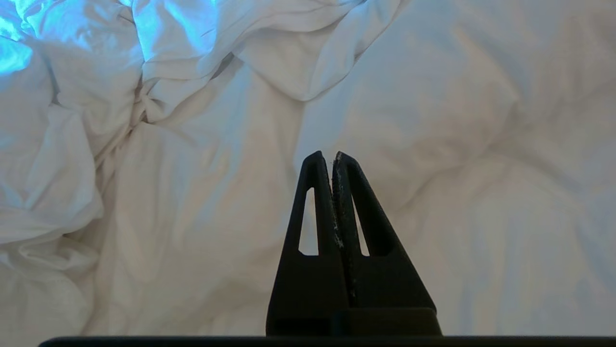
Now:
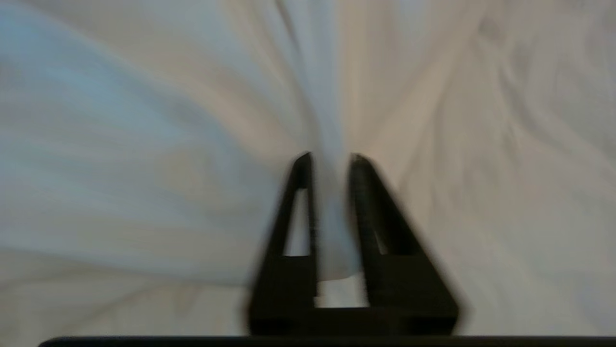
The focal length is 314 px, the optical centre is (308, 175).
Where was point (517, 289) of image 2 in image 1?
out of view
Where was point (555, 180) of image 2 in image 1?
out of view
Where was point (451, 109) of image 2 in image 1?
[522, 242]
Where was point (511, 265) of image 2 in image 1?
out of view
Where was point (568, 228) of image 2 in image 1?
out of view
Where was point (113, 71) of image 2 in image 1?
[256, 167]
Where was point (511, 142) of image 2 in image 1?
[585, 286]
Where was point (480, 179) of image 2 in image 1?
[548, 315]
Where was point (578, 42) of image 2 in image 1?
out of view
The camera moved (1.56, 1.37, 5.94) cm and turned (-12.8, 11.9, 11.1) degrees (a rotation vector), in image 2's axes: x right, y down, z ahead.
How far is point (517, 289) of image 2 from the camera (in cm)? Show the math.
Same point in image 1: out of view, so can't triangulate
Depth ≈ 21.7 cm
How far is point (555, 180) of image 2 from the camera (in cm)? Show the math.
Same point in image 1: out of view, so can't triangulate
Depth ≈ 22.3 cm
